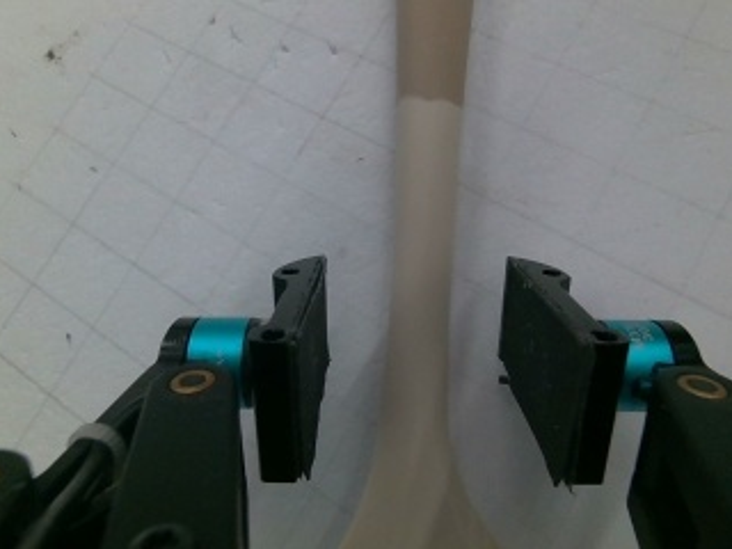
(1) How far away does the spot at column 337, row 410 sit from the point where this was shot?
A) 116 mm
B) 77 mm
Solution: A) 116 mm
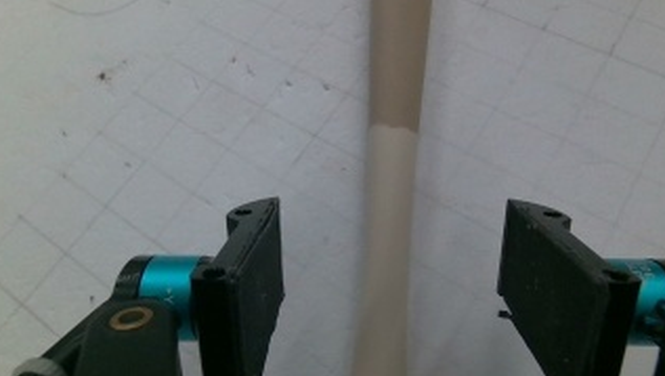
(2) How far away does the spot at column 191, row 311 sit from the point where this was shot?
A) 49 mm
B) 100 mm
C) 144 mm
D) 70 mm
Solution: D) 70 mm
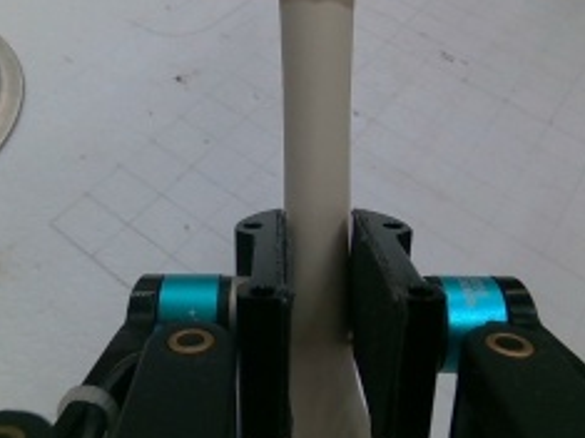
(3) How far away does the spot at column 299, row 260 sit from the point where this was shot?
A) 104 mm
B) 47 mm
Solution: A) 104 mm
